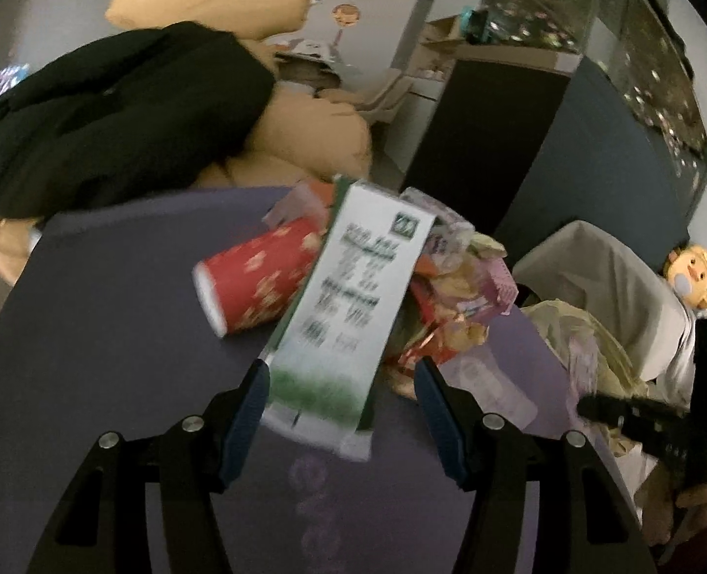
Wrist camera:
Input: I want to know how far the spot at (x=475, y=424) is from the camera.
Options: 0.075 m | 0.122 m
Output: 0.075 m
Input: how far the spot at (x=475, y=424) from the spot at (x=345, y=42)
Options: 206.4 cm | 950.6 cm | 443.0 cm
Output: 443.0 cm
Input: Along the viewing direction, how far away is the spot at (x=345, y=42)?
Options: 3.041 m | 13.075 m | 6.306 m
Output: 3.041 m
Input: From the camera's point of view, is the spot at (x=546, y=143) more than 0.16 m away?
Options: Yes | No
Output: Yes
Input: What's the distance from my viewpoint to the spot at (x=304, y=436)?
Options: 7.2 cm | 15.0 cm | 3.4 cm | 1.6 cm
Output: 15.0 cm
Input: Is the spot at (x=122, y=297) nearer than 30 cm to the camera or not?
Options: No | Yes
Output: Yes
